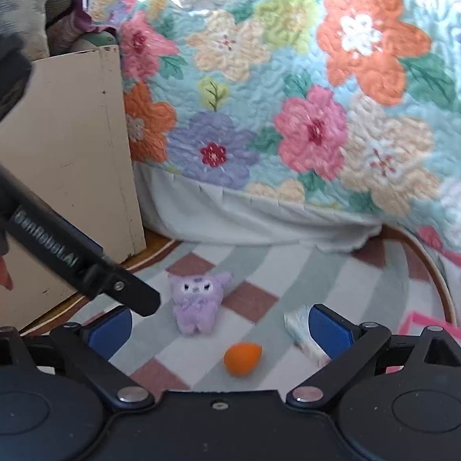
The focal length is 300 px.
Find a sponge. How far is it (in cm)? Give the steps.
Pixel: (242, 359)
Endpoints: (223, 355), (259, 363)
Span in the image = sqrt((259 - 223)^2 + (363 - 355)^2) = 37 px
True span: about 4.6 cm
Depth = focal length * true span / span in the image = 300 * 4.6 / 37 = 37.3 cm
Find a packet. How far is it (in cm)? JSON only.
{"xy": [299, 329], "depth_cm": 38.8}
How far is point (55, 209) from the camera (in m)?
0.40
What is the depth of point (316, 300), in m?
0.46
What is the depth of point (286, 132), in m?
0.48
